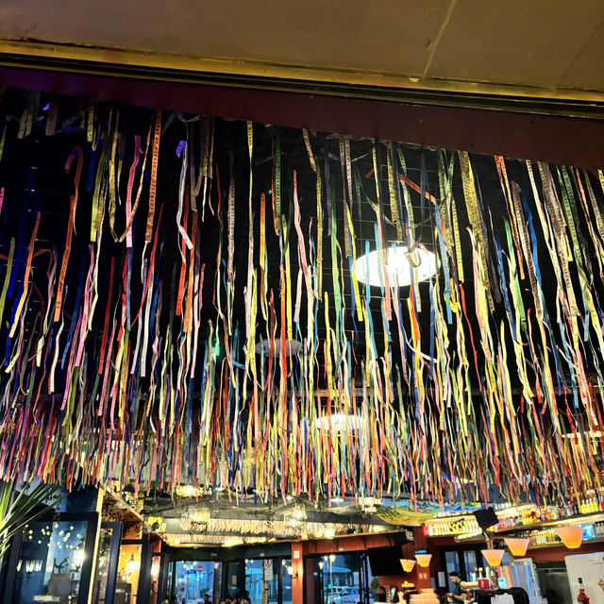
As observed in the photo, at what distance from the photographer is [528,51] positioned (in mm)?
919

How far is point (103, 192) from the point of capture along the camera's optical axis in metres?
1.66

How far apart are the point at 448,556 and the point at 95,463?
11.0 m

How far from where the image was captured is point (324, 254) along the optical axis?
2.79 m

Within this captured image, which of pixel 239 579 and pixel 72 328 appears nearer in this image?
pixel 72 328

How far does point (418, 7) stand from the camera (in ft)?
2.81

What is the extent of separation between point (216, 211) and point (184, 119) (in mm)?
794

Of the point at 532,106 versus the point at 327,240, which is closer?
the point at 532,106

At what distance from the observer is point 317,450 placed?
4.66 metres

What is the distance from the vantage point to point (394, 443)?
5266mm

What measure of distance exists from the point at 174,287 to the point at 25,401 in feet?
7.18

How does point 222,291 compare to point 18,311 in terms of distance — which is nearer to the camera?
point 18,311

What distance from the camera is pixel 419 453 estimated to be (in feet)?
16.0

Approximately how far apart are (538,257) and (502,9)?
223cm

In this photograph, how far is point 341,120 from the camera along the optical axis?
1088 mm

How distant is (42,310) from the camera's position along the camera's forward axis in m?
3.26

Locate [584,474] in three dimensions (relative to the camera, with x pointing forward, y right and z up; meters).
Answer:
(5.46, 3.11, -1.90)

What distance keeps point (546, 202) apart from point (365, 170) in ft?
2.46

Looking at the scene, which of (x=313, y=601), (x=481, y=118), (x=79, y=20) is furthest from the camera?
(x=313, y=601)

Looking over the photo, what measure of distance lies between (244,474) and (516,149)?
468cm

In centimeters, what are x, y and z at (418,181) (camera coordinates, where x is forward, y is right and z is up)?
(222, 52, 54)

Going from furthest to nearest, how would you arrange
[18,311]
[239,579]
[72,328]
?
[239,579] > [72,328] > [18,311]

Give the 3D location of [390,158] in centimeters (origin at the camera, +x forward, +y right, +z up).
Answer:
(180, 32, 52)
